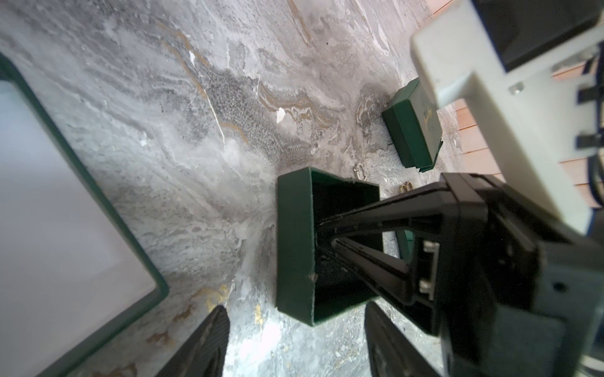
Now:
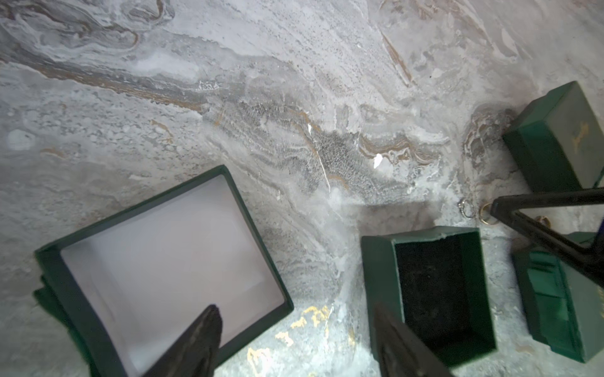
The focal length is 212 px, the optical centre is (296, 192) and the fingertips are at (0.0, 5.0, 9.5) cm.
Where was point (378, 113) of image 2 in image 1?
[279, 64]
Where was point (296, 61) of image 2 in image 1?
out of view
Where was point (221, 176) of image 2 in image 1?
[8, 85]
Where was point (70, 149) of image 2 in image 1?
out of view
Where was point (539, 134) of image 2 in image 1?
[406, 110]
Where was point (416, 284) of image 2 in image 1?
[323, 235]
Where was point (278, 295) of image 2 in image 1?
[147, 280]
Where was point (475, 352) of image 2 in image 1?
[362, 299]
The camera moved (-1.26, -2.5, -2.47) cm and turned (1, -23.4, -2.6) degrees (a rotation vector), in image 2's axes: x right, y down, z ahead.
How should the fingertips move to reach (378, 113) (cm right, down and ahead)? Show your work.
Same point in image 1: (279, 64)
Lens distortion: small
Without the rotation = (279, 64) rotated by (-1, 23.4, 2.6) degrees = (374, 63)
Shift in y = 63 - 113 = -50 px
Pixels from centre = 63 - 192 = -129 px
Depth = (focal length * move down - pixels from centre * move ahead) / shift = (212 * (-2.5) - (-129) * (-2.47)) / (-50) = (-530 - 318.63) / (-50) = -848.63 / (-50) = 17.0 cm
Right of the camera ≈ 6.6 cm
Down from the camera ≈ -5.9 cm
Offset = (right, down, depth) - fingertips = (6.6, -5.9, 17.0) - (0.0, 5.0, 9.5) = (6.6, -10.9, 7.5) cm
Between the fingers? no
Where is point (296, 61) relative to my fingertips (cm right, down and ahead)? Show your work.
Same point in image 1: out of view, so can't triangulate
Estimated depth ≈ 15.7 cm
Right of the camera ≈ 0.0 cm
Down from the camera ≈ -9.2 cm
Offset = (right, down, depth) - fingertips = (0.0, -9.2, 15.7) - (0.0, 5.0, 9.5) = (0.0, -14.2, 6.2) cm
Between the fingers? no
